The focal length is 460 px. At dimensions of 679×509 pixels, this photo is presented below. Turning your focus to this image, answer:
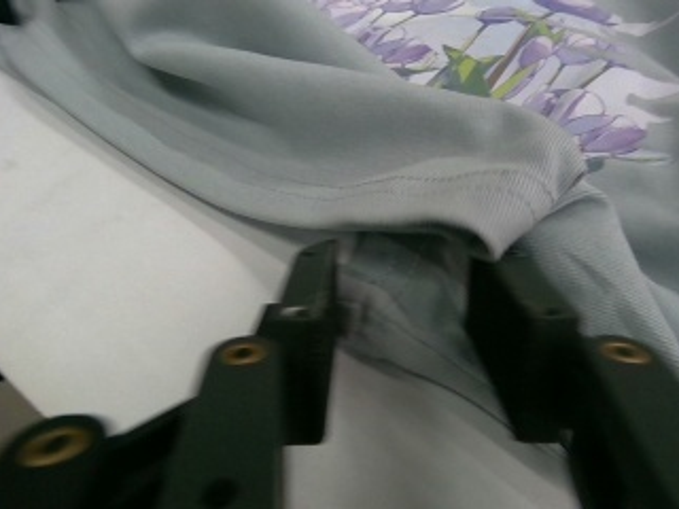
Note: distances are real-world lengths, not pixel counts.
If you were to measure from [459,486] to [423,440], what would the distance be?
0.055 feet

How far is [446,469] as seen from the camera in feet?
0.301

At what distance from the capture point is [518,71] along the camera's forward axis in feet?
0.500

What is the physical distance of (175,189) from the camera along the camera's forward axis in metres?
0.136

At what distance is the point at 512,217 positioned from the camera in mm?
87

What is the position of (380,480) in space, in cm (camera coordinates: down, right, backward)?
(4.7, 0.9, -9.5)

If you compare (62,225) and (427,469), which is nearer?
(427,469)

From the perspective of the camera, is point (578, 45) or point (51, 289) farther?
point (578, 45)

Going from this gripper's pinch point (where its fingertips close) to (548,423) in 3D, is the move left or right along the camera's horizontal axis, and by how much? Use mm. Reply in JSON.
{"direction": "right", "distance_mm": 20}

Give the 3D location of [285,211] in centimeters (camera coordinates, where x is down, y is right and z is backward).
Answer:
(-1.1, -1.3, -11.8)

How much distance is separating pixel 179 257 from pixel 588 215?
10.4 cm

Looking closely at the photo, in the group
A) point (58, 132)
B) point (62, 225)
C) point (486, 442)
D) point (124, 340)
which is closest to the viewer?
point (486, 442)

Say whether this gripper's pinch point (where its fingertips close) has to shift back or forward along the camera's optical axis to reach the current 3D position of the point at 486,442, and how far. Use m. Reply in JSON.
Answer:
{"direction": "back", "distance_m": 0.031}

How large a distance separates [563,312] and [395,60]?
0.126 m

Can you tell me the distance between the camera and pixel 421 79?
6.28 inches

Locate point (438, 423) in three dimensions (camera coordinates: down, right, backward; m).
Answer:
(0.031, 0.018, -0.084)

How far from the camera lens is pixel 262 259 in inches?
4.36

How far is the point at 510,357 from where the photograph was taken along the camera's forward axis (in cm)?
7.6

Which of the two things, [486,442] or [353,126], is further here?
[353,126]

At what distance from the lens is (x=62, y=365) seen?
115mm

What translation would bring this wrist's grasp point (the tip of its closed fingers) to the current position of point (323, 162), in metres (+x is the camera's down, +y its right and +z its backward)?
(-0.032, -0.019, -0.020)

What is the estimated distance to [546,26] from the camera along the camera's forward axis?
0.164 meters

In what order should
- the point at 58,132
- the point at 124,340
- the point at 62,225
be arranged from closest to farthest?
the point at 124,340 < the point at 62,225 < the point at 58,132

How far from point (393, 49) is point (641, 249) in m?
0.112

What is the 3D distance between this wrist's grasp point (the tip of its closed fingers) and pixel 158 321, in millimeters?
62

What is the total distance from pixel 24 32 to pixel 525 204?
213mm

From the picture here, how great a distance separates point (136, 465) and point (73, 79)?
16.8 centimetres
